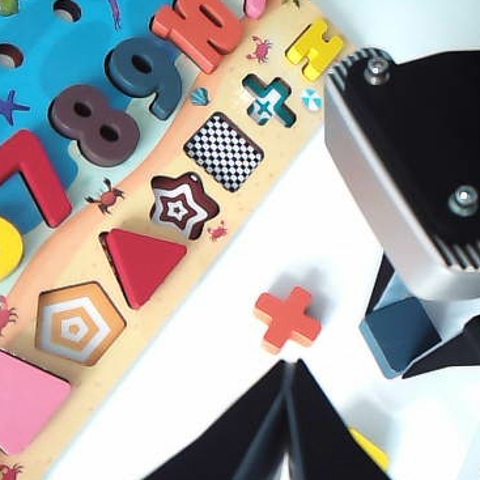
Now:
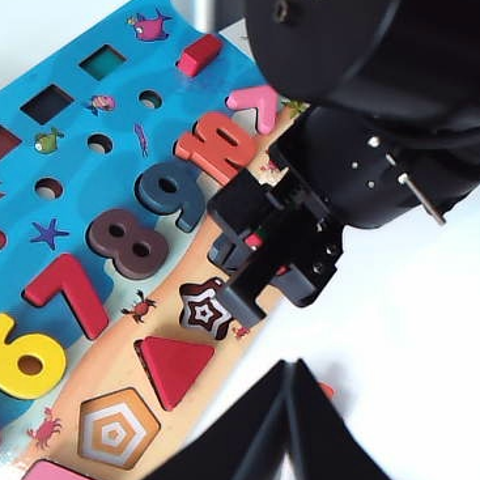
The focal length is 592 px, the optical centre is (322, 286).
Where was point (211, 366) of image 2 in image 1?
[182, 266]
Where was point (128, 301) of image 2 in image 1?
[94, 189]
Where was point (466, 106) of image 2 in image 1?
moved
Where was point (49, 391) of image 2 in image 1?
[4, 278]
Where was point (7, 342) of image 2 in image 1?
out of view
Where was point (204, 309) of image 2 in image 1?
[178, 205]
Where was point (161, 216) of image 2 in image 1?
[133, 98]
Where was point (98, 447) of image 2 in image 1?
[58, 341]
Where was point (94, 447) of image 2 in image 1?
[53, 341]
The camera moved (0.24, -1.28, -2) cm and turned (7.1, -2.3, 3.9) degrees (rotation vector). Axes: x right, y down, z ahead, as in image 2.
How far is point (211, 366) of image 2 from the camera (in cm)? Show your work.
Match in image 1: (182, 266)
Lens distortion: small
Without the rotation = (182, 266) rotated by (-7.1, 2.3, -3.9) degrees = (208, 348)
Parallax in y = 348 - 366 = -18 px
Pixels from centre = 348 - 286 = 62 px
Depth = (focal length × move down - pixels from centre × move ahead) / parallax = (592 × (-1.28) - 62 × (-2)) / (-18) = (-757.76 - (-124)) / (-18) = -633.76 / (-18) = 35.2 cm
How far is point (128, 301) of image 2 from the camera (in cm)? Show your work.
Match in image 1: (94, 189)
Lens distortion: small
Without the rotation = (94, 189) rotated by (-7.1, 2.3, -3.9) degrees = (120, 278)
Parallax in y = 278 - 301 = -23 px
Pixels from centre = 278 - 286 = -8 px
Depth = (focal length × move down - pixels from centre × move ahead) / parallax = (592 × (-1.28) - (-8) × (-2)) / (-23) = (-757.76 - 16) / (-23) = -773.76 / (-23) = 33.6 cm
